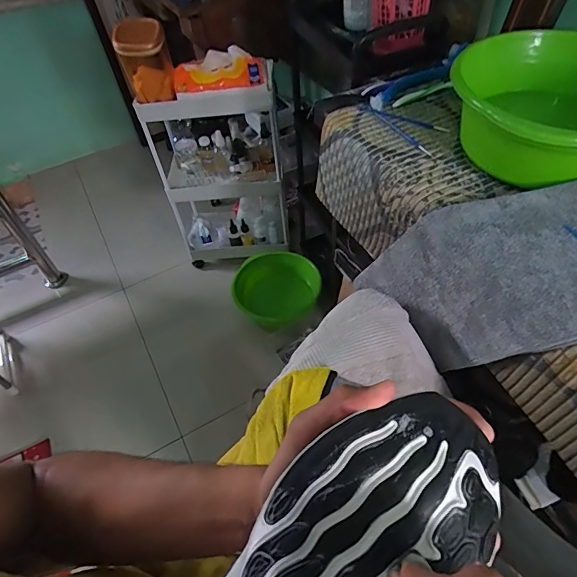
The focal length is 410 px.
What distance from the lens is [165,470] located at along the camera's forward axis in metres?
0.326

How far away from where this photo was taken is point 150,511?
303mm

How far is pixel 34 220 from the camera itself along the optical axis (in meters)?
2.336

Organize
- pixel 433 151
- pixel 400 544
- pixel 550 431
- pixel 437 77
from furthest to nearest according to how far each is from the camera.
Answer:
pixel 437 77 > pixel 433 151 > pixel 550 431 > pixel 400 544

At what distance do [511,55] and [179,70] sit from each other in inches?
30.95

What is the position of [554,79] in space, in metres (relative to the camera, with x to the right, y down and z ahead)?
(0.366, -0.287, 0.568)

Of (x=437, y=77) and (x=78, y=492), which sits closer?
(x=78, y=492)

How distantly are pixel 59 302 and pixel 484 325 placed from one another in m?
1.509

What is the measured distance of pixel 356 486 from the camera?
0.719 ft

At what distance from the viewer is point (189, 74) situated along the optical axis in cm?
103.1

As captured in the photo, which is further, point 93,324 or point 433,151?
point 93,324

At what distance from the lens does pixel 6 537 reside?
0.303 m

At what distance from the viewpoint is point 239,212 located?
4.676ft

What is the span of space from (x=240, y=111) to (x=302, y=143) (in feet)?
0.630

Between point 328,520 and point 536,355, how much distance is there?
35.5cm

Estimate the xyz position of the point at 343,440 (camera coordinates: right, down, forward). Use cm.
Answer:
(3.0, 8.3, 22.6)

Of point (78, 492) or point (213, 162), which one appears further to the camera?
point (213, 162)

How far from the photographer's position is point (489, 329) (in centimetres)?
49.3

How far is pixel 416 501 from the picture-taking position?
21.9 cm

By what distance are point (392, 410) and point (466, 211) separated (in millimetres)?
347

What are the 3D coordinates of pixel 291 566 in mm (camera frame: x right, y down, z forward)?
(2, 143, 212)

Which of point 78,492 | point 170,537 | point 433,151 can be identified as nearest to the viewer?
point 170,537

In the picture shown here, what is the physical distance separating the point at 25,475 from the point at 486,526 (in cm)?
34.4
